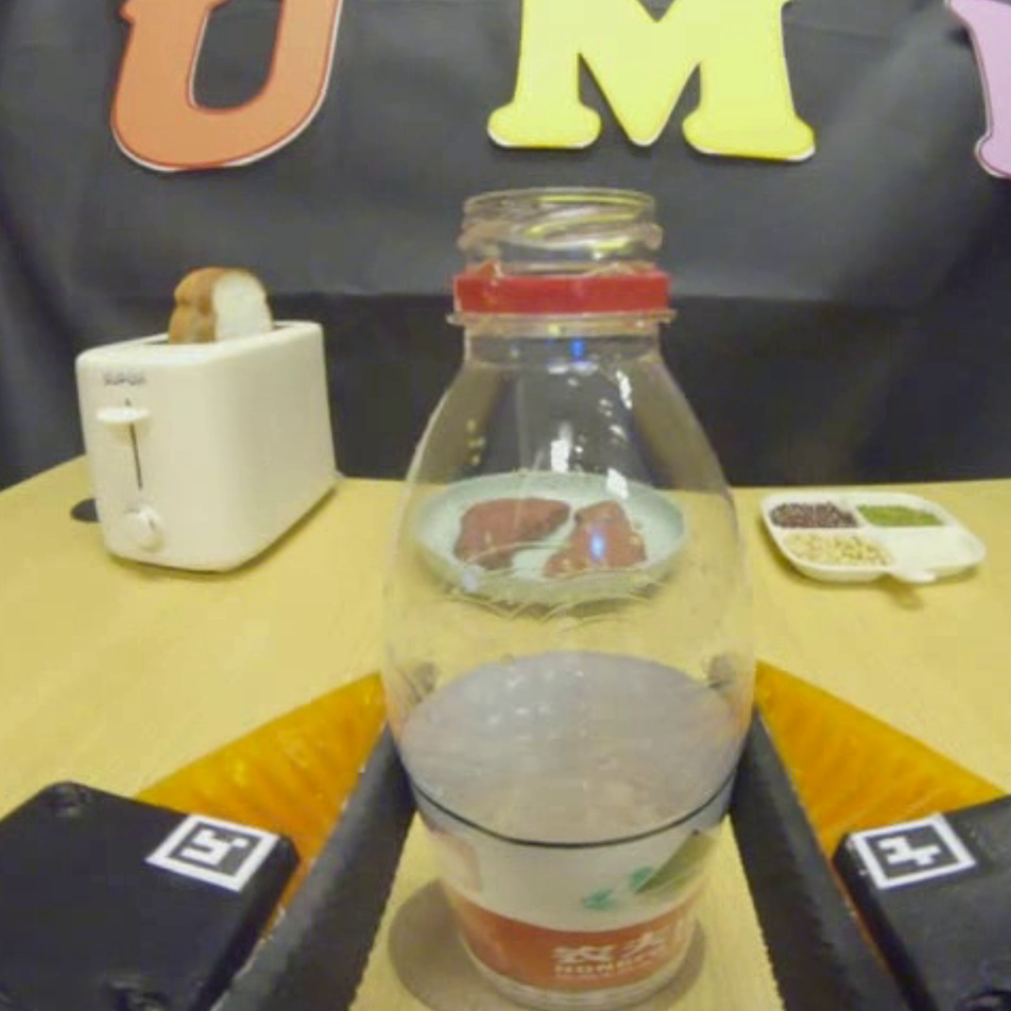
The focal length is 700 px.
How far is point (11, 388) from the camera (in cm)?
62.4
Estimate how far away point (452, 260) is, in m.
0.643
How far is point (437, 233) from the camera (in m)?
0.638
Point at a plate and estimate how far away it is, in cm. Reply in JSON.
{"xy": [903, 543], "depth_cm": 42.8}
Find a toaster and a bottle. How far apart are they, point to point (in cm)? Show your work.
Toaster: at (203, 416), depth ≈ 36.8 cm
Bottle: at (573, 665), depth ≈ 9.2 cm
Offset in the image plane ≈ 21.9 cm
Depth offset = 36.8 - 9.2 = 27.6 cm
Distance = √(offset in the image plane² + depth offset²) = √(21.9² + 27.6²) = 35.2 cm
